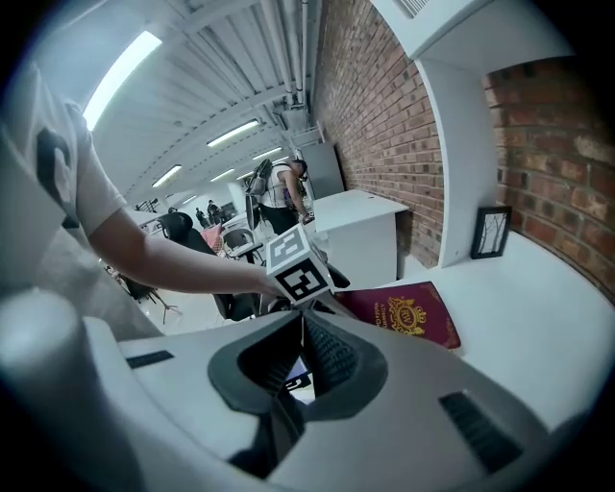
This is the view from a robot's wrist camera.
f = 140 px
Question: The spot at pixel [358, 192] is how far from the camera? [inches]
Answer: Estimated at 61.8 inches.

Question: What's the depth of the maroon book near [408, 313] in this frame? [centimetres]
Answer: About 21.5 centimetres.

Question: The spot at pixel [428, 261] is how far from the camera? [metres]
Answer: That's 0.744 metres.

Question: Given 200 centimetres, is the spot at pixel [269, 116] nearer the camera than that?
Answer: No.

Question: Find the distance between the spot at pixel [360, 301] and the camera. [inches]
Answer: I'd say 11.1 inches.

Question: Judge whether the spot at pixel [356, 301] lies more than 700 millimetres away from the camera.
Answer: No.

